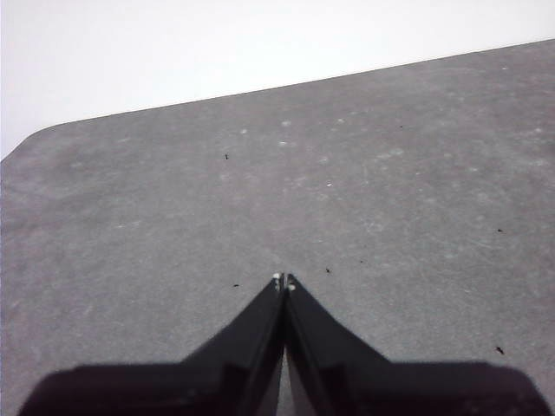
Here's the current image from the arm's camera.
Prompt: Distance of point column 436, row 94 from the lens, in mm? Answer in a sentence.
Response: Point column 436, row 94 appears at a camera distance of 619 millimeters.

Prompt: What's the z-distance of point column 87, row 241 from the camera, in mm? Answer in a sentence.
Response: The estimated depth of point column 87, row 241 from the camera is 392 millimeters.

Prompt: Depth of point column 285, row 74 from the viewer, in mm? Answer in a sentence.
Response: Point column 285, row 74 appears at a camera distance of 750 millimeters.

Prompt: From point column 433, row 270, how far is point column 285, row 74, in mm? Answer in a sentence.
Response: Measured in 3D, the distance from point column 433, row 270 to point column 285, row 74 is 553 millimeters.

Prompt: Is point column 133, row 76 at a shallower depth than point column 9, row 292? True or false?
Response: False

